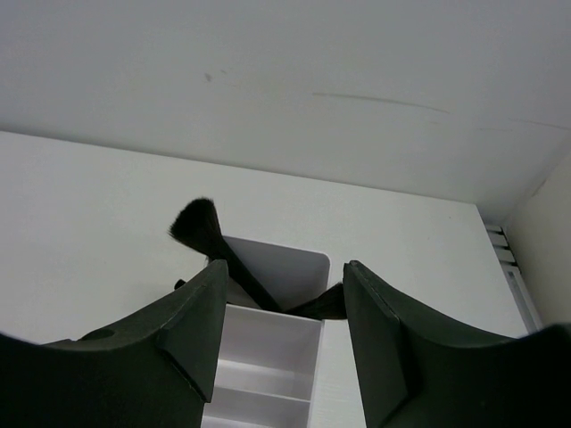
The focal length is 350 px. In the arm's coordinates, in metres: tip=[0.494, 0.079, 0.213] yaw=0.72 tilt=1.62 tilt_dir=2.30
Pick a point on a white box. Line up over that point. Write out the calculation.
White box: at (268, 357)
Spot straight below the gripper: (255, 416)
Error right in the picture ≈ 0.006 m
Error up in the picture ≈ 0.042 m
Picture right, in the arm's axes = (cos(yaw), sin(yaw)) = (cos(0.72), sin(0.72)) = (0.752, 0.659)
Picture up, in the arm's axes = (-sin(yaw), cos(yaw)) = (-0.659, 0.752)
Move = error right × picture right + error up × picture up = 0.006 × (0.752, 0.659) + 0.042 × (-0.659, 0.752) = (-0.023, 0.036) m
Target = tip + move = (0.494, 0.079) + (-0.023, 0.036) = (0.471, 0.115) m
Length of the move = √((-0.023)² + 0.036²) = 0.043 m
Lined up before the move (within 0.02 m)? 0.043 ≥ 0.02, so no
